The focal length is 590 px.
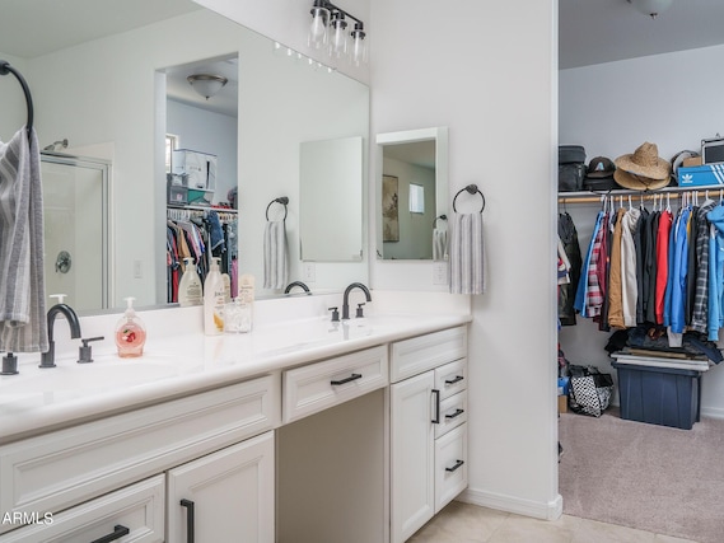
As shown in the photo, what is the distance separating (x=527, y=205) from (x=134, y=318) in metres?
1.70

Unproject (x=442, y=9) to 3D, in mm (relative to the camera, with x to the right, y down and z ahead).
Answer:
(379, -1238, 2777)

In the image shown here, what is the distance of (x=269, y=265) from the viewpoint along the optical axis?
2.41m

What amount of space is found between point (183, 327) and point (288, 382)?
570 millimetres

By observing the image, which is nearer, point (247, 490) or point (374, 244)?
point (247, 490)

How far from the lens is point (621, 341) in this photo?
436cm

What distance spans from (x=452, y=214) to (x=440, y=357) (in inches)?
28.0

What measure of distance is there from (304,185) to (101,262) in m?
1.11

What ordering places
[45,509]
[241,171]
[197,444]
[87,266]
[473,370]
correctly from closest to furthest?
[45,509], [197,444], [87,266], [241,171], [473,370]

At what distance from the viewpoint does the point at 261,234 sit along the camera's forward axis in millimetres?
2386

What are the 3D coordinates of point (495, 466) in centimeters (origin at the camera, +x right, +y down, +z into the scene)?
(61, 88, 267)

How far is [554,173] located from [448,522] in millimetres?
1572

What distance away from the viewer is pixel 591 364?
15.5 feet

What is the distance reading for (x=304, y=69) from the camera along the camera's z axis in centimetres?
262

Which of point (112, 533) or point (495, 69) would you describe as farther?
point (495, 69)

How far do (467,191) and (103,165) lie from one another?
1.58 m

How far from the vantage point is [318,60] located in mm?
2659

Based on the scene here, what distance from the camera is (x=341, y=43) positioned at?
9.03ft

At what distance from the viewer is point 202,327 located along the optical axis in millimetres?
2063

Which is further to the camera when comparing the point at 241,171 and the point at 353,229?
the point at 353,229

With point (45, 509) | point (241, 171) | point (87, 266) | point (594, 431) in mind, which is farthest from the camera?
point (594, 431)

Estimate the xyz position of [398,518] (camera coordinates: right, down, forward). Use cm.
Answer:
(13, 89, 213)

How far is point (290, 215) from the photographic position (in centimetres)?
256
